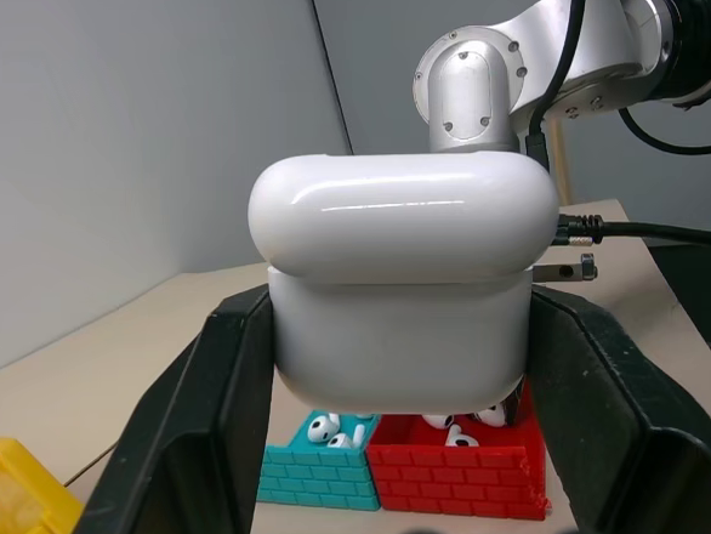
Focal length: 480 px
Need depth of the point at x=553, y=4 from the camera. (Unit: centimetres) The depth of the point at x=553, y=4 is 23.5cm.
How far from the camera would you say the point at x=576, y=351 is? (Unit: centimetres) From where the picture was taken, the point at x=576, y=351 is about 7.3cm away.
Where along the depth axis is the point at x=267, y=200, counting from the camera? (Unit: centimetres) The depth of the point at x=267, y=200 is 7.6cm.
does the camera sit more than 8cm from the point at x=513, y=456 yes
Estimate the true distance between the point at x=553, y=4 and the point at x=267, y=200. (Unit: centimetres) A straight line from the point at x=553, y=4 to the point at x=267, y=200 would be 22.7cm long.
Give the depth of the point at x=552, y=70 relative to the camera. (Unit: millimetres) The range from the camera to the point at x=552, y=70 is 233mm.
